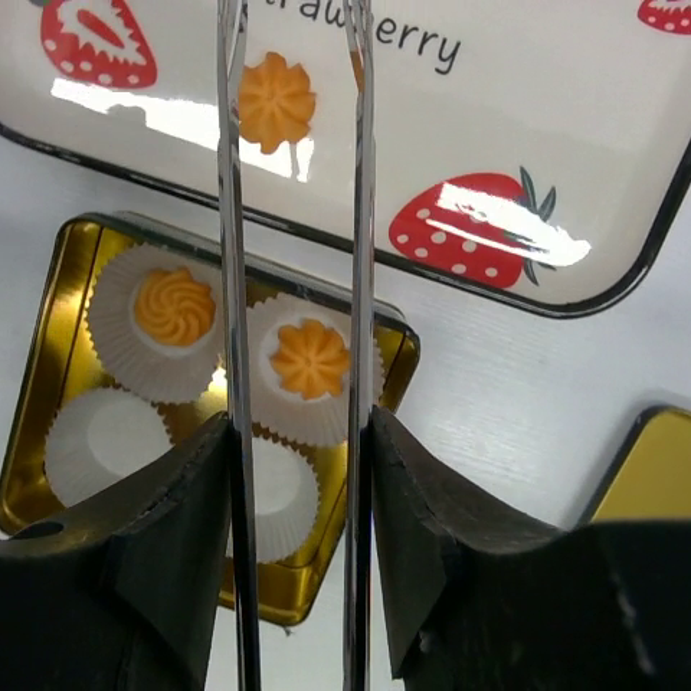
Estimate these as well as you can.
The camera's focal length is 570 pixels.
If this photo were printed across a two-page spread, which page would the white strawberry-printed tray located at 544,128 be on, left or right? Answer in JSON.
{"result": "right"}

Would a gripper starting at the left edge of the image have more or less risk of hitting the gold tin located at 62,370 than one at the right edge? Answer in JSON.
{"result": "more"}

